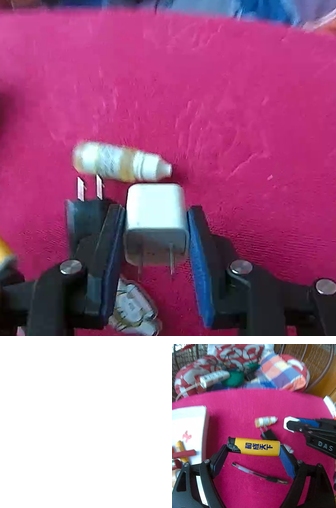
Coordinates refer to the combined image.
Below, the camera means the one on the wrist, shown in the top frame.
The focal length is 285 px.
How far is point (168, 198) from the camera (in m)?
0.115
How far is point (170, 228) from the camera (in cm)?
10.1
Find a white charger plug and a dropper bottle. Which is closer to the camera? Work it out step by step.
White charger plug: at (156, 224), depth ≈ 10.2 cm
Dropper bottle: at (119, 162), depth ≈ 16.6 cm
Depths: 10.2 < 16.6
Closer to the camera: white charger plug
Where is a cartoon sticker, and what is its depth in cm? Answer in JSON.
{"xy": [133, 312], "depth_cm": 13.2}
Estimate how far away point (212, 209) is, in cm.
16.1
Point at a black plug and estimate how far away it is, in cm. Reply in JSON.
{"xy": [84, 219], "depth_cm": 15.1}
